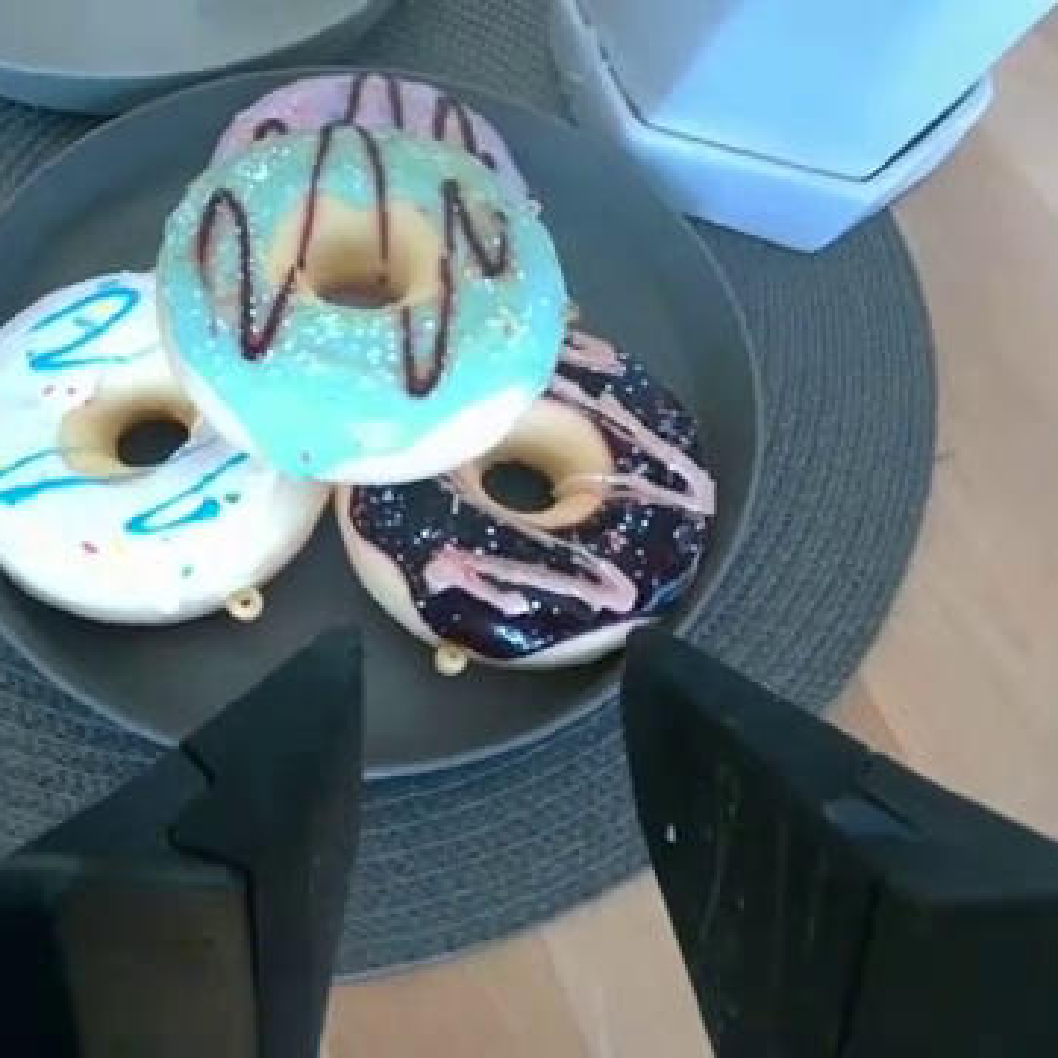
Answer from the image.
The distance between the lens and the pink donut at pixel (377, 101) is 25 centimetres.
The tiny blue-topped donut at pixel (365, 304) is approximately 8 centimetres in width.
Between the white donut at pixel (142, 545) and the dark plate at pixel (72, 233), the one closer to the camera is the white donut.
